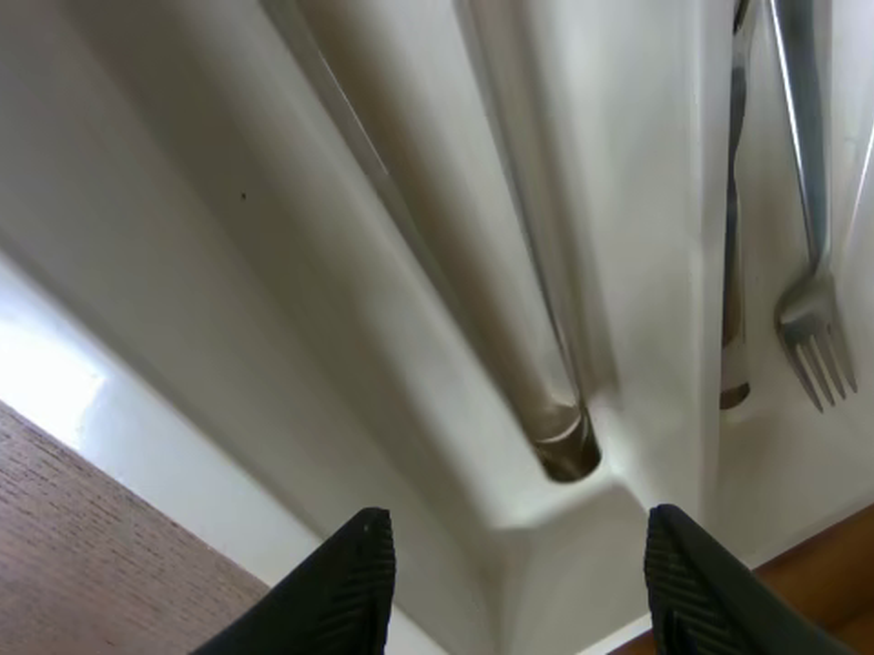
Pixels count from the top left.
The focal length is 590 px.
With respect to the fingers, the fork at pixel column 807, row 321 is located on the right.
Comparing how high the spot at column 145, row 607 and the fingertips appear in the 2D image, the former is lower.
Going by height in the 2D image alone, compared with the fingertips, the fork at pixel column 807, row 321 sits higher.
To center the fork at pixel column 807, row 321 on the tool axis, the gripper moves 109 mm to the right and 25 mm down.
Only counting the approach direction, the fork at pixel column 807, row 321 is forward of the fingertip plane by 134 mm.
